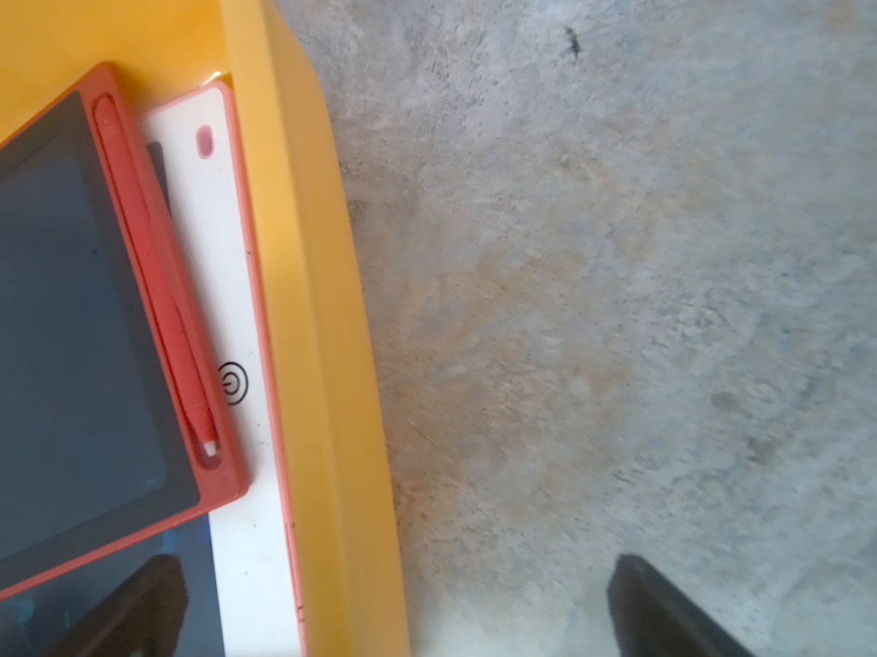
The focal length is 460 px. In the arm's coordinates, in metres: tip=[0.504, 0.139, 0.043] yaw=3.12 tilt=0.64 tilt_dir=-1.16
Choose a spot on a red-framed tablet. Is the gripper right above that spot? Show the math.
Red-framed tablet: at (3, 404)
Spot straight below the gripper: (448, 524)
Error right in the image ≈ -0.154 m
Error up in the image ≈ 0.030 m
Image right, in the arm's axes = (cos(yaw), sin(yaw)) = (cos(3.12), sin(3.12)) = (-1.000, 0.022)
Image up, in the arm's axes = (-sin(yaw), cos(yaw)) = (-0.022, -1.000)
Move = error right × image right + error up × image up = -0.154 × (-1.000, 0.022) + 0.030 × (-0.022, -1.000) = (0.153, -0.033) m
Target = tip + move = (0.504, 0.139) + (0.153, -0.033) = (0.657, 0.106) m
Distance to move = √(0.153² + (-0.033)²) = 0.157 m
Lined up (within 0.02 m)? 0.157 ≥ 0.02, so no
